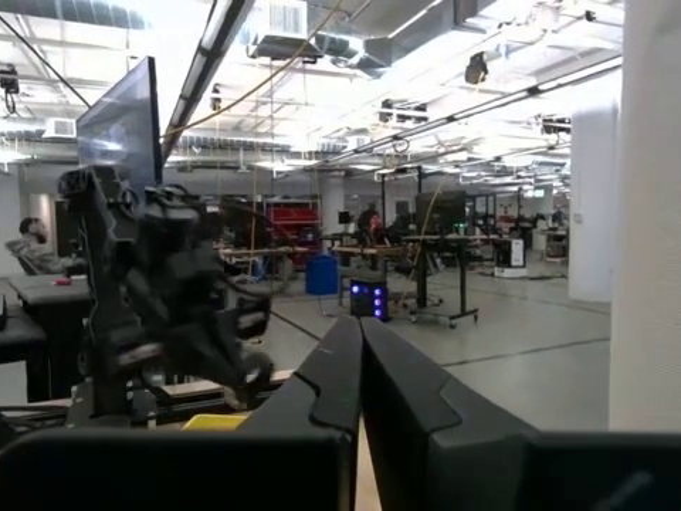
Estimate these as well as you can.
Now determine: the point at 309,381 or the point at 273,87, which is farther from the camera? The point at 273,87.
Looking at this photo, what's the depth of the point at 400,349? 0.09 metres.
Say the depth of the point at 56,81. 4.47 metres.
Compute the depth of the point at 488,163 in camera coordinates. 5.89 metres.
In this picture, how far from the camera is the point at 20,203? 4.76 metres.
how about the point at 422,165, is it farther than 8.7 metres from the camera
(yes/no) No.
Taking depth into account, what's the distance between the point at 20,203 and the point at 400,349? 5.84 metres.
